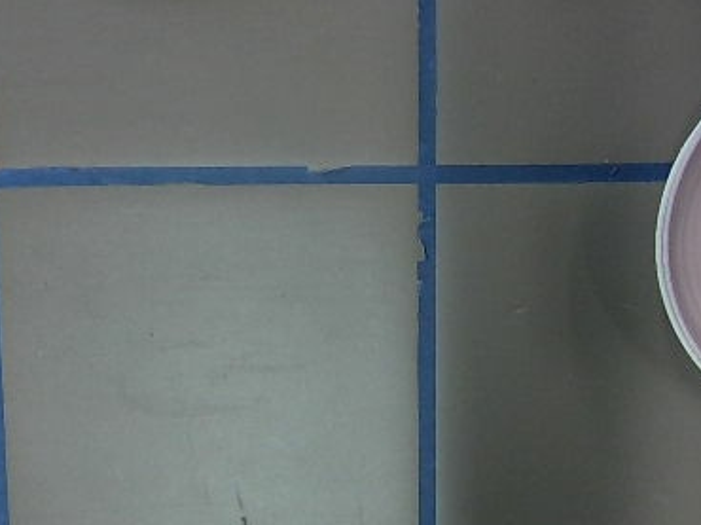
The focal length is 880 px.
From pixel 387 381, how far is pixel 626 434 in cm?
13.6

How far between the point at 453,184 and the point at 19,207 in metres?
0.237

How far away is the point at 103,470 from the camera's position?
0.500m

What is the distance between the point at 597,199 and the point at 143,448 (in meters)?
0.287

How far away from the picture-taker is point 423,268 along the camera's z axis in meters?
0.481

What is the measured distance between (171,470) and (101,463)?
0.130 ft

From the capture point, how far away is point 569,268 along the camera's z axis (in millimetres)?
475

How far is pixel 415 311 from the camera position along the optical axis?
18.98 inches

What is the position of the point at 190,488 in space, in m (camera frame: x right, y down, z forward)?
(-0.090, 0.127, 0.496)

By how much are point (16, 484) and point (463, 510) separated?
25.3cm

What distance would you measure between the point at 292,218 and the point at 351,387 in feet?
0.322

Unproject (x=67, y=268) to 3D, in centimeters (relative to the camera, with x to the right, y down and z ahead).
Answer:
(-15.5, 0.4, 49.8)

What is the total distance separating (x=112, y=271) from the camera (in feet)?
1.625

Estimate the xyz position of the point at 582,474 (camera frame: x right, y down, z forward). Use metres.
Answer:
(0.130, 0.119, 0.477)

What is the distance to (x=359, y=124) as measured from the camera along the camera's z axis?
482mm

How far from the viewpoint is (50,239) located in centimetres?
49.8

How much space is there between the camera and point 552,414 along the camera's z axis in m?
0.478

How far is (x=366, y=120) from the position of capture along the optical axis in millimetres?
482
